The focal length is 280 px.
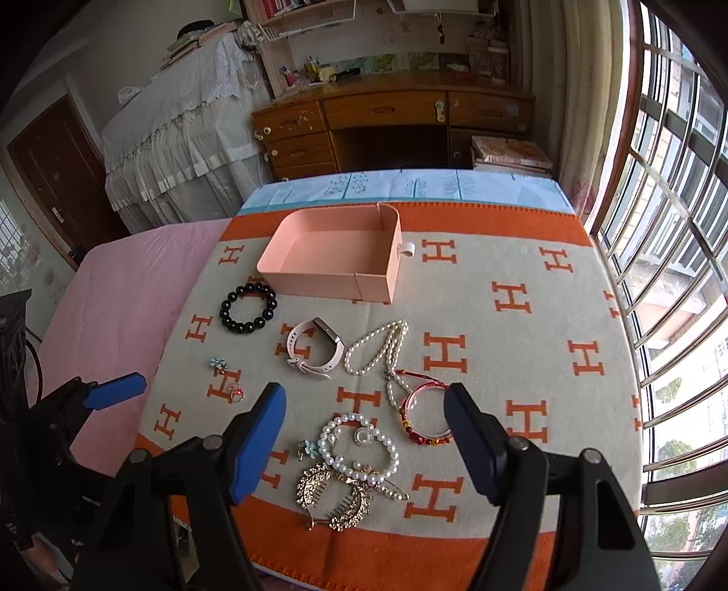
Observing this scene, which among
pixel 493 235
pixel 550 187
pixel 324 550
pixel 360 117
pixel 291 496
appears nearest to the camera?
pixel 324 550

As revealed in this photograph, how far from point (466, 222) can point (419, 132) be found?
41.24 inches

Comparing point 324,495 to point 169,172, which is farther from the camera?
point 169,172

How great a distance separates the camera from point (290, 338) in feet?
1.023

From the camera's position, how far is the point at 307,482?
0.753 ft

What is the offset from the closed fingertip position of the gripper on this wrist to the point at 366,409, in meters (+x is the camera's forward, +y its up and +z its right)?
(0.137, -0.060, 0.001)

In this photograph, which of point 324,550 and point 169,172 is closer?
point 324,550

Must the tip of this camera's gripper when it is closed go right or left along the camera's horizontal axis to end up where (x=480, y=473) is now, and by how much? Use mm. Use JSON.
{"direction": "right", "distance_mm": 35}

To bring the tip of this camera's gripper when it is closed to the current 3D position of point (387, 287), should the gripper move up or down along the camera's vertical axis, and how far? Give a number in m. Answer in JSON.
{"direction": "up", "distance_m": 0.065}

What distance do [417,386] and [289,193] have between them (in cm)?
45.8

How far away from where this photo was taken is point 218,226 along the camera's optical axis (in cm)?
74.5

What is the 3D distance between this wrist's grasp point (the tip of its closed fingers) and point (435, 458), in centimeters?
15.3

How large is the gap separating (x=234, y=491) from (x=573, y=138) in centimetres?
88.3

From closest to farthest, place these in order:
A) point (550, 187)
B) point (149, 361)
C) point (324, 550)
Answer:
point (324, 550), point (550, 187), point (149, 361)

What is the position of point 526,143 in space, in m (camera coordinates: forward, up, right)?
(0.713, 0.591, 0.560)

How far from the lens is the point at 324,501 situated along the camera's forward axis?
22.1cm

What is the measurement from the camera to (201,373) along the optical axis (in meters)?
0.325

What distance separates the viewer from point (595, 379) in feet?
0.738

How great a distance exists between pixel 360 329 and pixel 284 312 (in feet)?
0.354

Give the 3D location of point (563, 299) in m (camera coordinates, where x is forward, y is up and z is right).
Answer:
(0.287, 0.017, 0.250)

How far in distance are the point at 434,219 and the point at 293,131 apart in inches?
39.08

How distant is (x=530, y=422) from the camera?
0.224 m

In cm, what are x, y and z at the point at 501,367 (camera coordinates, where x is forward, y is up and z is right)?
(26.2, -5.6, 14.2)

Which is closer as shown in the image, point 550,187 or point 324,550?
point 324,550

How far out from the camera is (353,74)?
1.061 metres

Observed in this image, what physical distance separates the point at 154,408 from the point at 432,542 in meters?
0.398

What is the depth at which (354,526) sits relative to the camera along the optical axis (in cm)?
20.2
